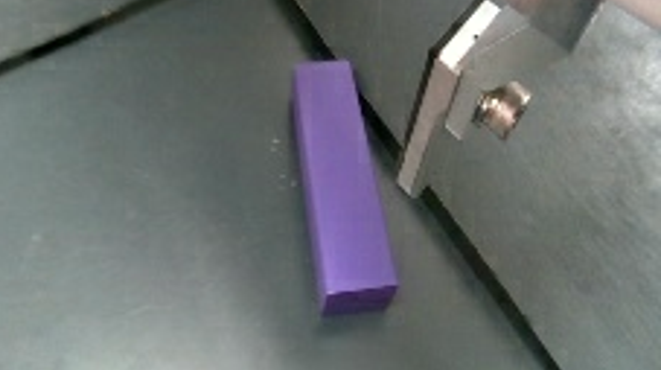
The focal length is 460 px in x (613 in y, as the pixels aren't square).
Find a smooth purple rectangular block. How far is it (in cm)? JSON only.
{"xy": [353, 266], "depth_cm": 19.7}
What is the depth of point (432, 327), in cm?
20.8
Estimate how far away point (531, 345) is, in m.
0.207
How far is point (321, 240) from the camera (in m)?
0.202
